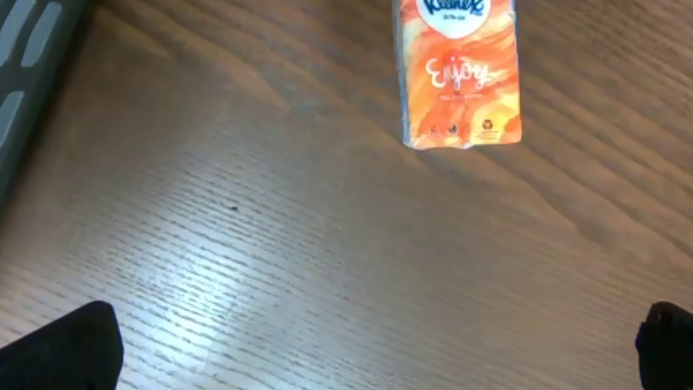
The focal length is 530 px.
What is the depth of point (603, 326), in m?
0.280
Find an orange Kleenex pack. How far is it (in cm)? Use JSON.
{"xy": [452, 8], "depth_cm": 22.9}
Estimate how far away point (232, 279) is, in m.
0.261
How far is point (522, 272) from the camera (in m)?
0.273
